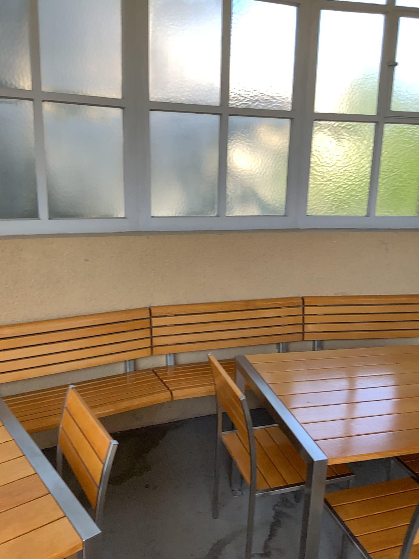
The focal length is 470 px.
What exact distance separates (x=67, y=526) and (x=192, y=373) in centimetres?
171

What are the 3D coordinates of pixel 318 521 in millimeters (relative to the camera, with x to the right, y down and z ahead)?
(449, 1013, 1899)

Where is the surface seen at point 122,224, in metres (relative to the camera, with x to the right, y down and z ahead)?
(-0.53, -0.30, 2.86)

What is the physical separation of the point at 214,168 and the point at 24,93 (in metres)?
1.20

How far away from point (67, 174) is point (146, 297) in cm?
87

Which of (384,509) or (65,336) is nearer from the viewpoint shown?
(384,509)

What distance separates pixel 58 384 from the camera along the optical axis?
2699mm

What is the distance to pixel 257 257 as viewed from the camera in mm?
3129

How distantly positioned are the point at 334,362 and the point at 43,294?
1627 millimetres

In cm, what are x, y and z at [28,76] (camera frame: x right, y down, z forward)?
(-97, -106, 250)

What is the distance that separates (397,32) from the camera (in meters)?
3.10

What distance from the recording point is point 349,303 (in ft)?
10.8

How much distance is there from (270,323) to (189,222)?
2.87 feet

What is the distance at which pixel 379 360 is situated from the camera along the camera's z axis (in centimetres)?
235

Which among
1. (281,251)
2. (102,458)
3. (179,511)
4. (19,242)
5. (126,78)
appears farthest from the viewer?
(281,251)

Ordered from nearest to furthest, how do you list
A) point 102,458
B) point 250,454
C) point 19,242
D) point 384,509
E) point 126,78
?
1. point 102,458
2. point 384,509
3. point 250,454
4. point 19,242
5. point 126,78

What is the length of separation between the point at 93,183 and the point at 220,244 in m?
0.88

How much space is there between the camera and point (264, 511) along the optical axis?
2.35 metres

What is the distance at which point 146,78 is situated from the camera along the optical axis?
2.78 m

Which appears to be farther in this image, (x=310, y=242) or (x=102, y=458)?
(x=310, y=242)

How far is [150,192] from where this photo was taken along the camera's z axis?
2.95 metres

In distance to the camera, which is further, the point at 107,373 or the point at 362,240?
the point at 362,240

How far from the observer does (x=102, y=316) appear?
2.76 meters
